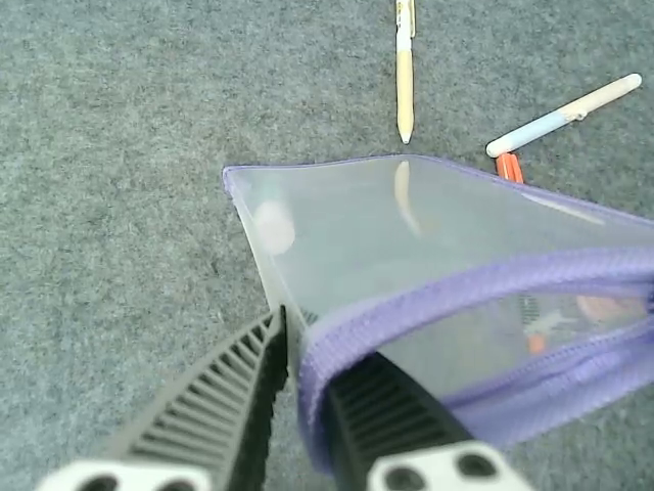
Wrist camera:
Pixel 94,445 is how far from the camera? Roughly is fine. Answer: 24cm
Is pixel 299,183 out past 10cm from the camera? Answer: yep
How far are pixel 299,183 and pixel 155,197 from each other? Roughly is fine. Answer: 9cm
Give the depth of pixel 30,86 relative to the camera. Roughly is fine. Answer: 29cm
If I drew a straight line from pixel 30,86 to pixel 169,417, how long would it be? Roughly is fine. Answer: 29cm
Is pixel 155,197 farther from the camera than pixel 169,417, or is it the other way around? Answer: pixel 155,197
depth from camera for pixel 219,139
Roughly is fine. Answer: 30cm
